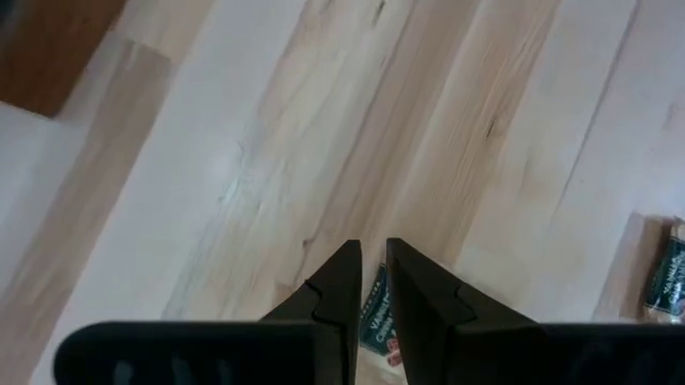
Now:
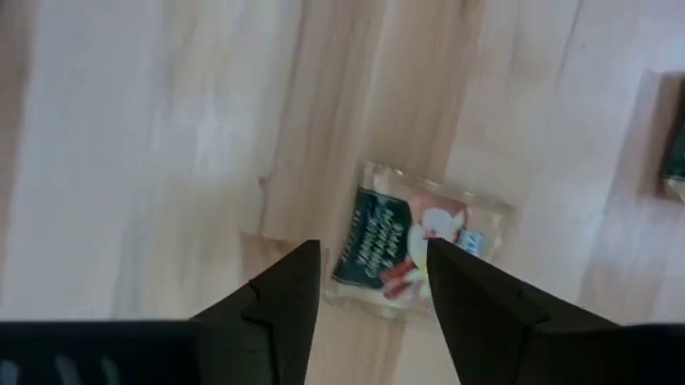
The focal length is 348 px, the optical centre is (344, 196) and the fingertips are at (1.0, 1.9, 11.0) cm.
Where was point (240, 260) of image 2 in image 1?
[270, 304]
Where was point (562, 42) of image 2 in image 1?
[565, 174]
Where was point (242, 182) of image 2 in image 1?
[288, 242]
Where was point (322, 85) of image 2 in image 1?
[368, 175]
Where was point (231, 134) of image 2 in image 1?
[288, 203]
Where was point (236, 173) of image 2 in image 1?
[285, 235]
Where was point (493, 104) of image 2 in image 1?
[504, 213]
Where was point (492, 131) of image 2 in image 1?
[500, 234]
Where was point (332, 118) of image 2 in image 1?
[371, 202]
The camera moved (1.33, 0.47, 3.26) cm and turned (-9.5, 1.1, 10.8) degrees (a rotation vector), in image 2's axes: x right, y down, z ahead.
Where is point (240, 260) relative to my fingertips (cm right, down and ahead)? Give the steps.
In image 1: (270, 304)
Lens distortion: small
With the camera's turn undone = (270, 304) rotated by (9.5, -1.1, -10.8) degrees = (282, 256)
Shift in x = 282 - 240 = 42 px
Pixels from centre = 282 - 344 = -62 px
Depth = (focal length · move right - pixels from centre · move ahead) / shift = (348 · 1.33 - (-62) · 3.26) / 42 = (462.84 - (-202.12)) / 42 = 664.96 / 42 = 15.8 cm
Right of the camera = (x - centre x) · depth / focal length = (240 - 344) · 15.8 / 348 = -4.7 cm
Down from the camera = (y - centre y) · depth / focal length = (260 - 196) · 15.8 / 348 = 2.9 cm
From the fingertips = (right, down, depth) - fingertips = (-4.7, 2.9, 15.8) - (1.0, 1.9, 11.0) = (-5.7, 1.0, 4.8) cm
Between the fingers? no
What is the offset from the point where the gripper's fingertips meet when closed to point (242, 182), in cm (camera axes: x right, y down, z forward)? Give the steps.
In image 1: (288, 242)
Lens distortion: small
With the camera's turn undone = (288, 242) rotated by (9.5, -1.1, -10.8) degrees = (286, 195)
Shift in x = 286 - 242 = 44 px
Pixels from centre = 286 - 344 = -58 px
Depth = (focal length · move right - pixels from centre · move ahead) / shift = (348 · 1.33 - (-58) · 3.26) / 44 = (462.84 - (-189.08)) / 44 = 651.92 / 44 = 14.8 cm
Right of the camera = (x - centre x) · depth / focal length = (242 - 344) · 14.8 / 348 = -4.3 cm
Down from the camera = (y - centre y) · depth / focal length = (182 - 196) · 14.8 / 348 = -0.6 cm
From the fingertips = (right, down, depth) - fingertips = (-4.3, -0.6, 14.8) - (1.0, 1.9, 11.0) = (-5.3, -2.5, 3.8) cm
Between the fingers? no
